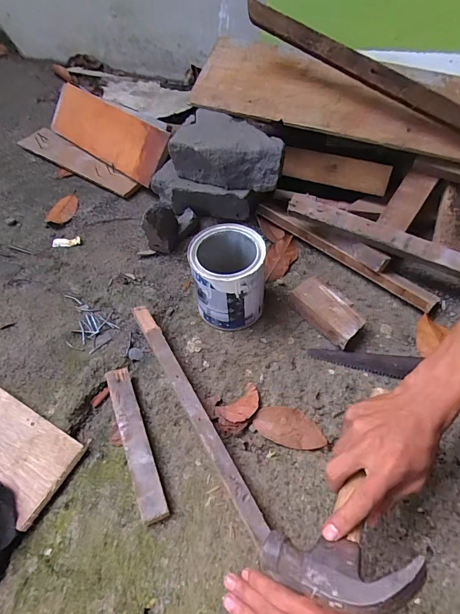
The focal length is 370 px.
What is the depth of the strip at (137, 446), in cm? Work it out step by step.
Opposite edges: (113, 370), (157, 522)
Actual size ≈ 21.0 cm
Apparent size = √((157 - 113)² + (522 - 370)²) = 158 px
Distance from the camera = focal length · actual size / apparent size = 370 · 21.0 / 158 = 49.2 cm
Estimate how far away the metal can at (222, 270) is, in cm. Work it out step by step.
Opposite edges: (226, 223), (226, 331)
Actual size ≈ 16.7 cm
Apparent size = 331 - 223 = 108 px
Distance from the camera = focal length · actual size / apparent size = 370 · 16.7 / 108 = 57.2 cm
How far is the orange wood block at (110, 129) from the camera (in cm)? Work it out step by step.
Opposite edges: (55, 107), (162, 163)
Actual size ≈ 26.2 cm
Apparent size = √((162 - 55)² + (163 - 107)²) = 121 px
Distance from the camera = focal length · actual size / apparent size = 370 · 26.2 / 121 = 80.1 cm
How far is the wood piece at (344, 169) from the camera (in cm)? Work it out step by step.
Opposite edges: (283, 159), (389, 181)
Actual size ≈ 20.5 cm
Apparent size = √((389 - 283)² + (181 - 159)²) = 108 px
Distance from the camera = focal length · actual size / apparent size = 370 · 20.5 / 108 = 70.2 cm
